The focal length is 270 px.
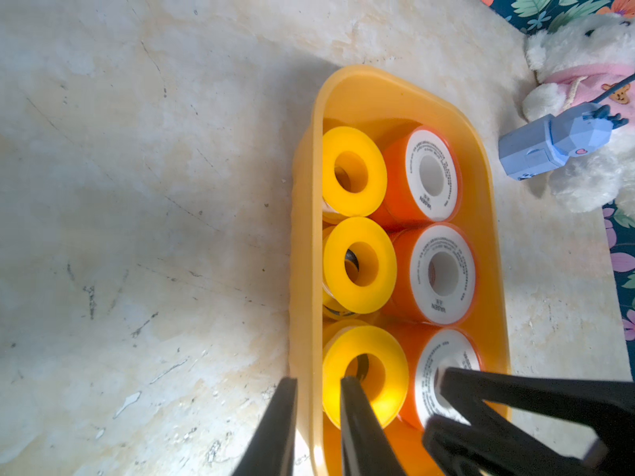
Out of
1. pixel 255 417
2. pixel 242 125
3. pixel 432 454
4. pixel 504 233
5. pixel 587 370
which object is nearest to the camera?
pixel 432 454

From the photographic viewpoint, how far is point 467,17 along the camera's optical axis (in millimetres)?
365

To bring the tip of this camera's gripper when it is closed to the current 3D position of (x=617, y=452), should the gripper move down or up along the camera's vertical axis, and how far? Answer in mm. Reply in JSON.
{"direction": "down", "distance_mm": 18}

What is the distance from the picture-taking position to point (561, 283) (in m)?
0.385

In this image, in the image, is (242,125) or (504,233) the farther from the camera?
(504,233)

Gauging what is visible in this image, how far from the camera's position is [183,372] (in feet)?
0.524

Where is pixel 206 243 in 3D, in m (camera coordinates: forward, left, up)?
(0.175, 0.072, -0.003)

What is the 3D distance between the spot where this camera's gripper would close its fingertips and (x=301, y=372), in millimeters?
52

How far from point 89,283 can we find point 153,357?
0.051 meters

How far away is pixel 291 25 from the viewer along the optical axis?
230mm

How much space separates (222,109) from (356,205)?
0.116m

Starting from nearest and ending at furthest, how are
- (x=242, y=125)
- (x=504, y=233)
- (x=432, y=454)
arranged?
(x=432, y=454) < (x=242, y=125) < (x=504, y=233)

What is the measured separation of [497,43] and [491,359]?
1.433 feet

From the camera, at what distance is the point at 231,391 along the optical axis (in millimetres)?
170

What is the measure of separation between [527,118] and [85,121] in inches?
20.46

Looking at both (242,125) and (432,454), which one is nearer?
(432,454)

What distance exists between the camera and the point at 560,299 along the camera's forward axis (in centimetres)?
37.6

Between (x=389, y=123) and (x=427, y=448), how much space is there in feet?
0.650

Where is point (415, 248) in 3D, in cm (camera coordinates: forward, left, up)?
(18.0, -6.7, -0.7)

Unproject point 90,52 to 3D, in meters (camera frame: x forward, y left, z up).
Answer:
(0.162, 0.134, 0.104)

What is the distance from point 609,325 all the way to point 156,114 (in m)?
0.693

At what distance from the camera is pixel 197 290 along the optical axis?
16.9 cm

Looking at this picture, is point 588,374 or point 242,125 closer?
point 242,125

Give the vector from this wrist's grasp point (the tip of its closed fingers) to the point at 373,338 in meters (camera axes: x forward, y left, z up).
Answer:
(0.058, -0.030, -0.004)

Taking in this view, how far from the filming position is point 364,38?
26.7cm

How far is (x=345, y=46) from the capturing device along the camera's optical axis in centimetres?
25.4

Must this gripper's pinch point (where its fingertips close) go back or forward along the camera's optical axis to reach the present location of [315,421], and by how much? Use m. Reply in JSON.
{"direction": "forward", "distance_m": 0.022}
